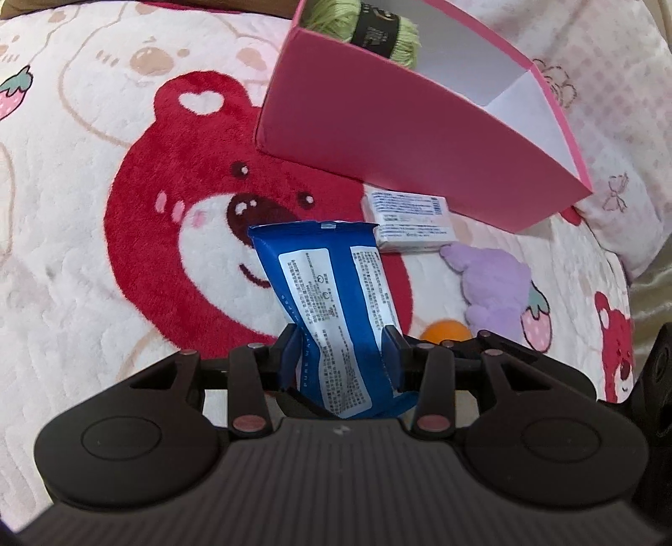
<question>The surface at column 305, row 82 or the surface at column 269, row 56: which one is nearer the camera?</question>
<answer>The surface at column 305, row 82</answer>
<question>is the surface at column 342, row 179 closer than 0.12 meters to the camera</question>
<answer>No</answer>
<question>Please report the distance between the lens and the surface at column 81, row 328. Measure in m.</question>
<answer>About 0.126 meters</answer>
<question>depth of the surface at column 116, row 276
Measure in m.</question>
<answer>About 0.146 meters</answer>
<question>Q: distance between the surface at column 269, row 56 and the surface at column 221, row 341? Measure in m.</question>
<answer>About 0.259 meters</answer>
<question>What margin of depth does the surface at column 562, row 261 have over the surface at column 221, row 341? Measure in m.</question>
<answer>About 0.174 meters</answer>
